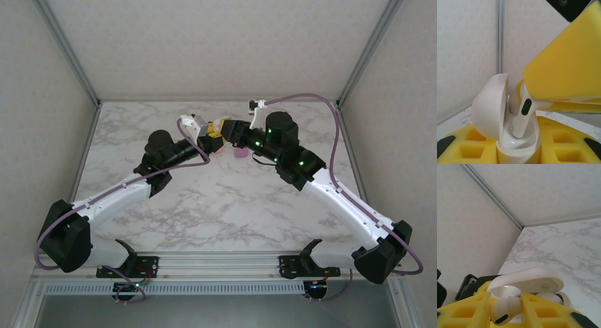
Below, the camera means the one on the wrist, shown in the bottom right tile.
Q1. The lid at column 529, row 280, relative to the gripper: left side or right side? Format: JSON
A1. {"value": "right"}

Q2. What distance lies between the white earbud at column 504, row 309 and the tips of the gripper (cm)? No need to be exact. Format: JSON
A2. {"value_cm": 1}

